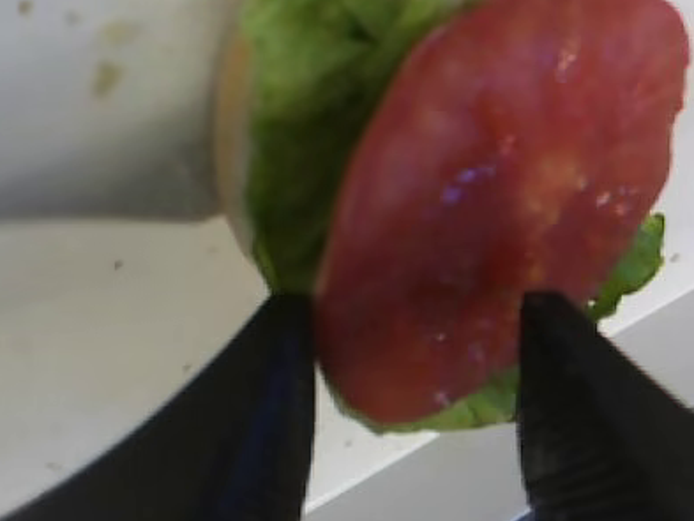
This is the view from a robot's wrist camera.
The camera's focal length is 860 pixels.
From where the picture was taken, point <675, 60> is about 0.135 m away.
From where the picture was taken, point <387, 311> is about 0.123 m away.
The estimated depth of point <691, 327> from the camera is 0.232 m.
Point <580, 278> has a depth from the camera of 0.145 m.
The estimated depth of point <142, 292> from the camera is 0.153 m.
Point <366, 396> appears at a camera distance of 0.130 m.
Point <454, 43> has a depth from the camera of 0.110 m.
